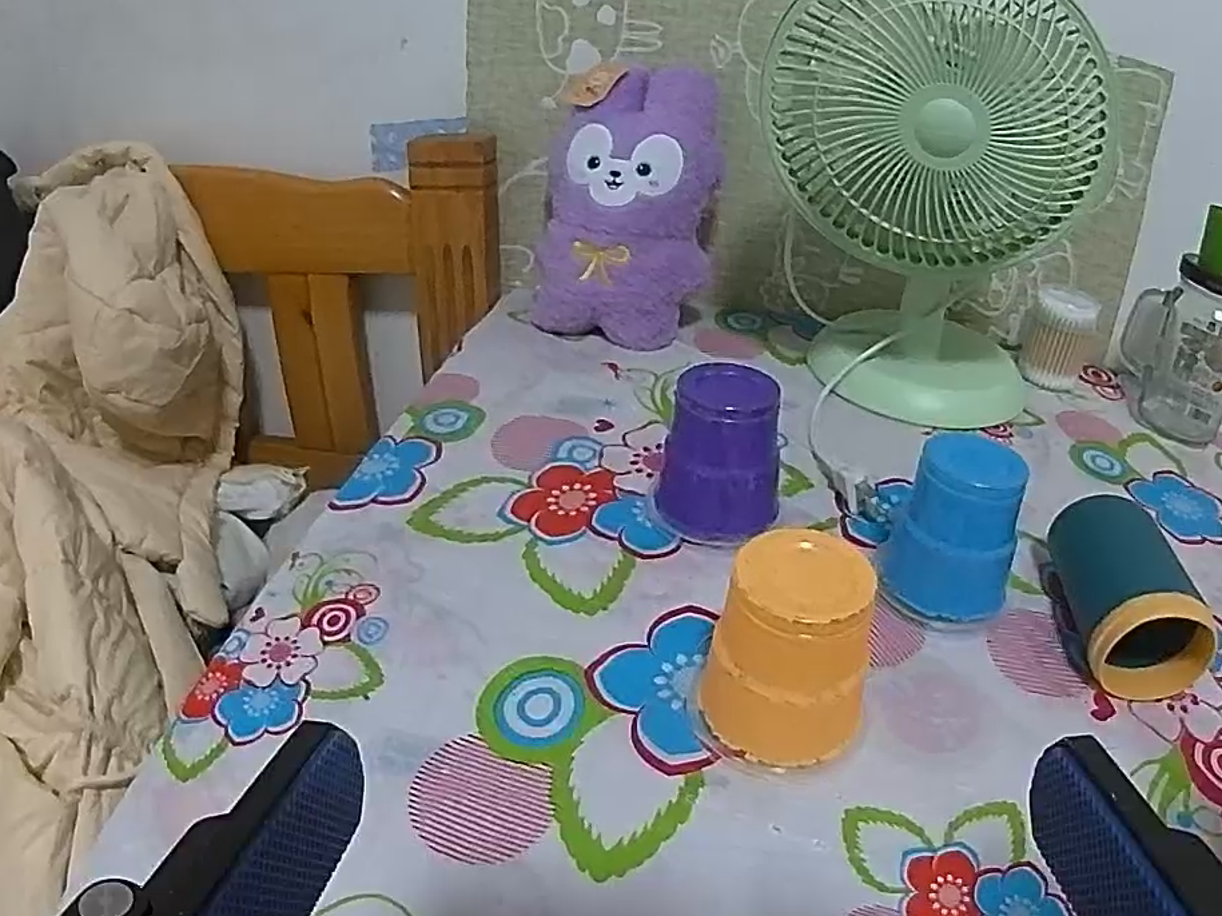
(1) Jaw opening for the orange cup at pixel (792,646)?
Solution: Approx. 5.9cm.
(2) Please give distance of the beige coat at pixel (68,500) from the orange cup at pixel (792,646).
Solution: Approx. 45.5cm.
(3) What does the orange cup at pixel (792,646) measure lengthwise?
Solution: Approx. 9.3cm.
